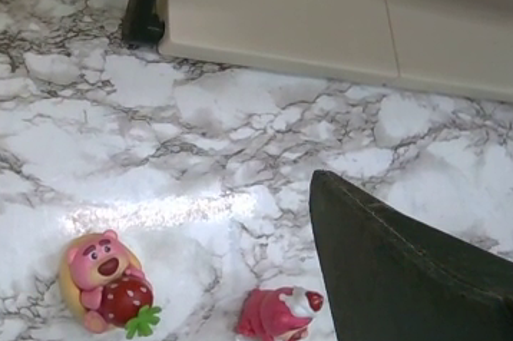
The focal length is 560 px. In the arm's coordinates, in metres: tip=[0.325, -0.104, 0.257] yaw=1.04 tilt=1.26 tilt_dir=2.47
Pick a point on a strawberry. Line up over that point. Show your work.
Strawberry: pixel (128, 300)
Where the gripper would land: (7, 265)
Offset right in the image ≈ 0.062 m
Offset up in the image ≈ -0.021 m
Image right, in the arm's axes = (cos(yaw), sin(yaw)) = (cos(1.04), sin(1.04)) = (0.506, 0.862)
Image up, in the arm's axes = (-sin(yaw), cos(yaw)) = (-0.862, 0.506)
Move = offset right × image right + offset up × image up = 0.062 × (0.506, 0.862) + (-0.021) × (-0.862, 0.506) = (0.049, 0.043) m
Goal = tip + move = (0.325, -0.104) + (0.049, 0.043) = (0.374, -0.061) m
Distance to move = √(0.049² + 0.043²) = 0.065 m
Already lined up (within 0.02 m)? 0.065 ≥ 0.02, so no
